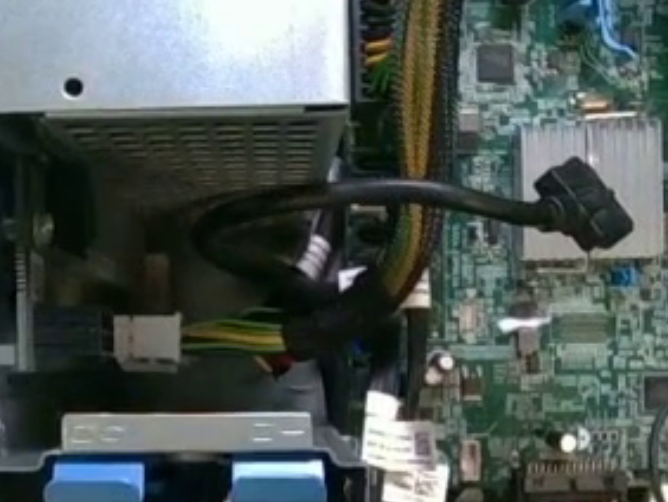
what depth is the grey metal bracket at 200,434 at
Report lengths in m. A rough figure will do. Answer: 0.16 m
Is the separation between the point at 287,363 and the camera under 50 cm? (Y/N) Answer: Y
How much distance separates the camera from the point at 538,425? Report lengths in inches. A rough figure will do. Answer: 12 in
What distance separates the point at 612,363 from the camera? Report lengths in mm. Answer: 307 mm
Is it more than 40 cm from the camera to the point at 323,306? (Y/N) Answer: N
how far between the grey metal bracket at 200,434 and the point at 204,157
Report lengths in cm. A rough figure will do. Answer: 6 cm
